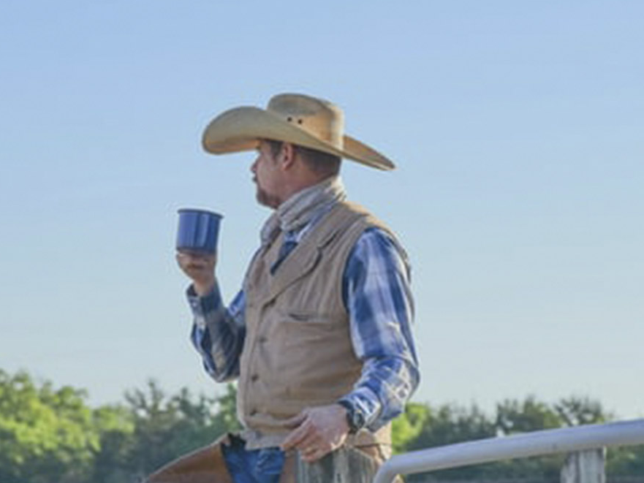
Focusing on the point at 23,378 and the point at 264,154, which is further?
the point at 23,378

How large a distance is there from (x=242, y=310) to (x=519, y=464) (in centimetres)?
2071

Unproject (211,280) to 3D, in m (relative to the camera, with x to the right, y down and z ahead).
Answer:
(-0.26, 0.09, 5.49)

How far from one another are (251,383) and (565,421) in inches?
868

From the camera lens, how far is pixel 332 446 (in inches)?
188

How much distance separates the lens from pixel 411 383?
5073 millimetres

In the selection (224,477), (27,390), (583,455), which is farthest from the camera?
(27,390)

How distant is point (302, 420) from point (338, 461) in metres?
0.12

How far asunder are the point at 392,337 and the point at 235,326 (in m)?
0.71

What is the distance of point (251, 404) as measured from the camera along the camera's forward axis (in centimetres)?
522

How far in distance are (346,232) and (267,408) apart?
425mm

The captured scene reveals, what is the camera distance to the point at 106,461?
30383mm

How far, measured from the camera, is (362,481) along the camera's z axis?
4.81 metres

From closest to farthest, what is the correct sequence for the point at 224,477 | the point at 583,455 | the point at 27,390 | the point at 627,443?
1. the point at 627,443
2. the point at 224,477
3. the point at 583,455
4. the point at 27,390

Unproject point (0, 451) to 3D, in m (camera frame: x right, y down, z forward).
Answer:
(-4.23, 2.77, 30.79)

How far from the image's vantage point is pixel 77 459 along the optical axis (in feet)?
102

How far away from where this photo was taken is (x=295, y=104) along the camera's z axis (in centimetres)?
546

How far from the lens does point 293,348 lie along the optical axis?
516cm

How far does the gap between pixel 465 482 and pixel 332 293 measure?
14.0 m

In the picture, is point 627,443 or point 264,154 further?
point 264,154

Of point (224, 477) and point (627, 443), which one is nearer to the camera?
point (627, 443)

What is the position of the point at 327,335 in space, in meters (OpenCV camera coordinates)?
(0.01, 0.21, 5.16)

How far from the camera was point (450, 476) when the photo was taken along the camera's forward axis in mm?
26458
